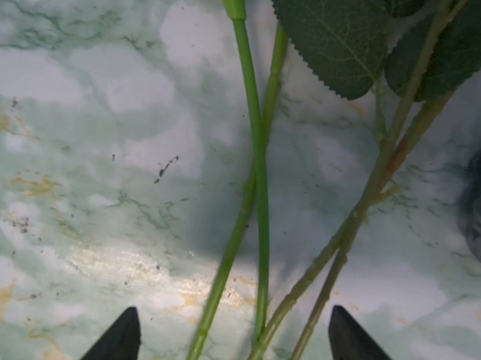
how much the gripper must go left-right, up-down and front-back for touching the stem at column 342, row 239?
Right 5.4 centimetres, up 0.2 centimetres and forward 3.9 centimetres
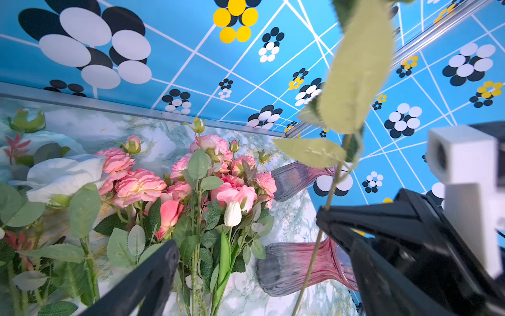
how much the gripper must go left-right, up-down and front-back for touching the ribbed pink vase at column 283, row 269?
Right 4.8 centimetres, down 30.0 centimetres and forward 16.7 centimetres
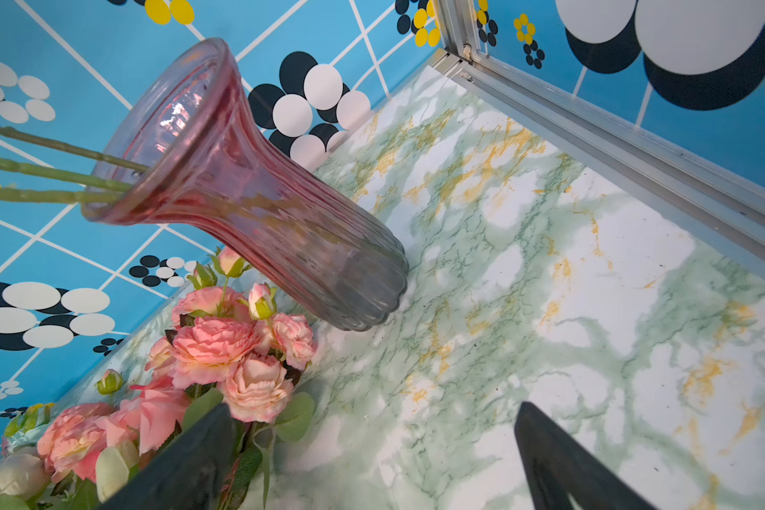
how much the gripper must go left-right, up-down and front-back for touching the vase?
Left 6.9 centimetres, up 5.5 centimetres and forward 7.1 centimetres
